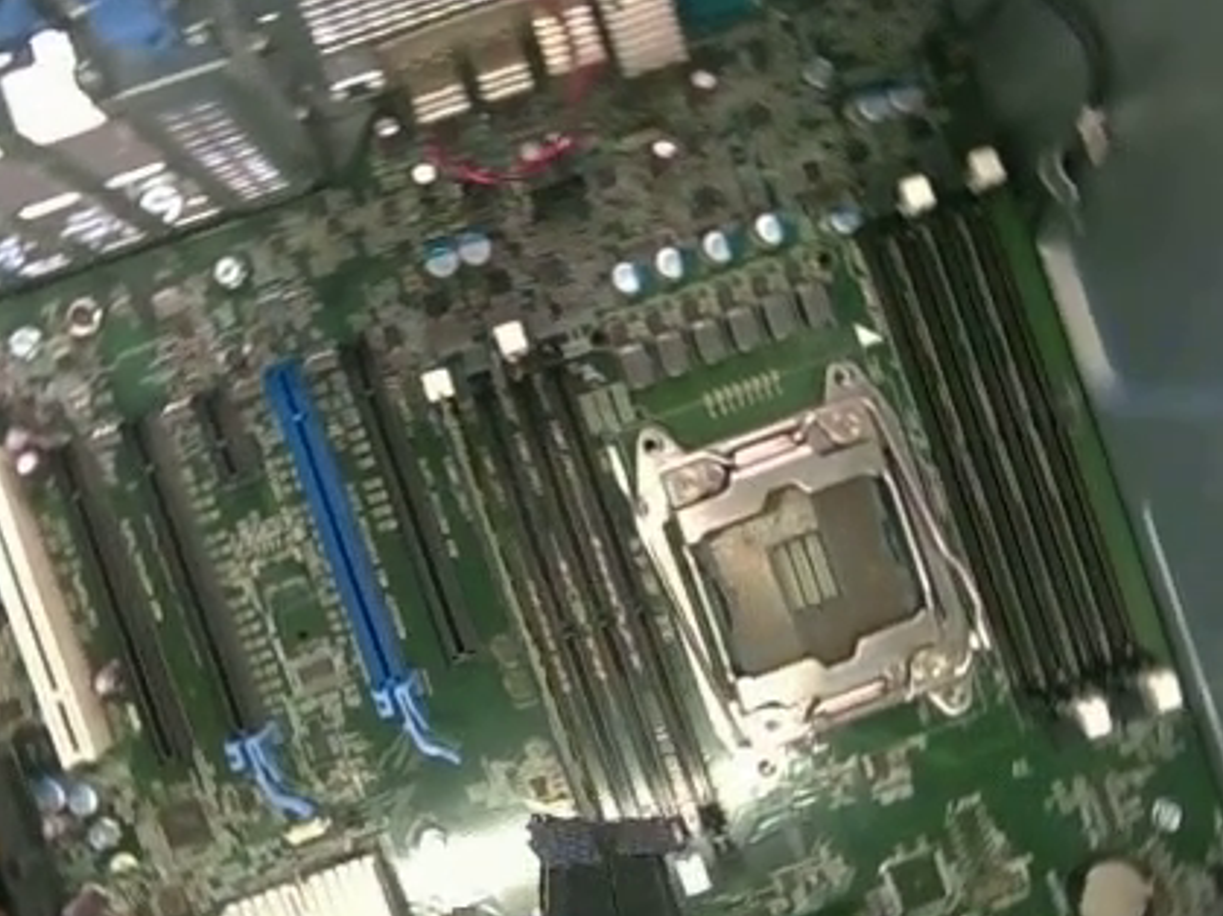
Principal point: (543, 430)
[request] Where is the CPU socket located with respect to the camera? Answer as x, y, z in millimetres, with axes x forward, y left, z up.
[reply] (318, -70, -31)
